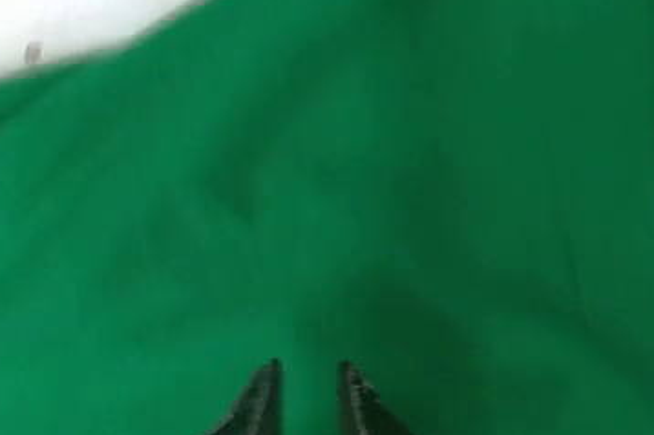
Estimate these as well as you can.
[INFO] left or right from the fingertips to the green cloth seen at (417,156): right
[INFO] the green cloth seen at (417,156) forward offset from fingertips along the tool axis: 0.042 metres
